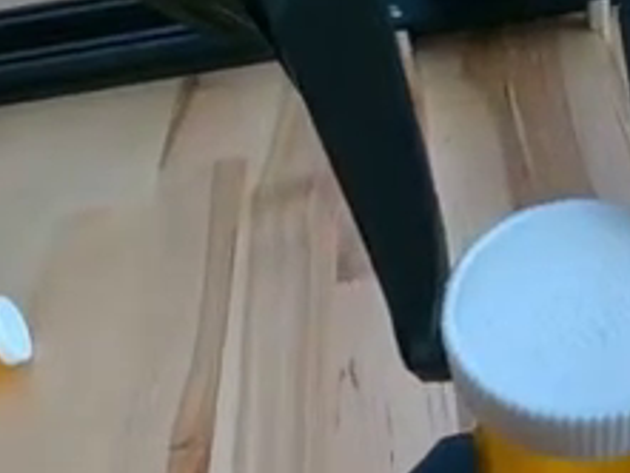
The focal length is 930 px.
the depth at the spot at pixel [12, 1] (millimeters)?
Around 616 millimeters.

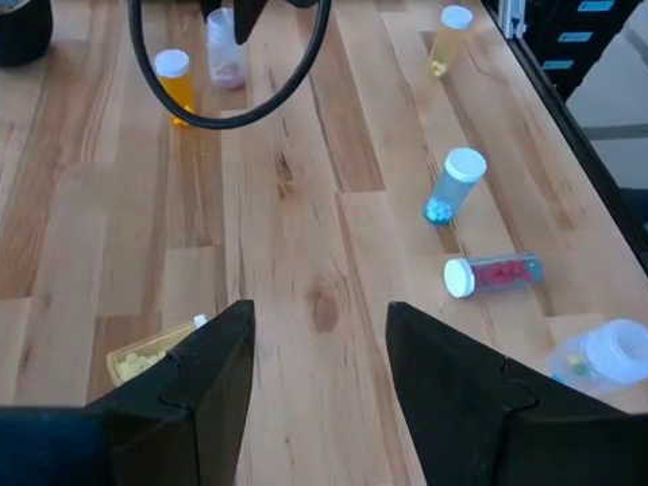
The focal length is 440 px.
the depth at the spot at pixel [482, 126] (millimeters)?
Around 426 millimeters.

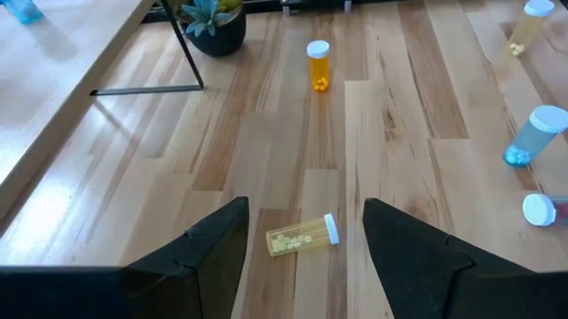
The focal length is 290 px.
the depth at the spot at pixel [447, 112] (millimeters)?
Around 339 millimeters.

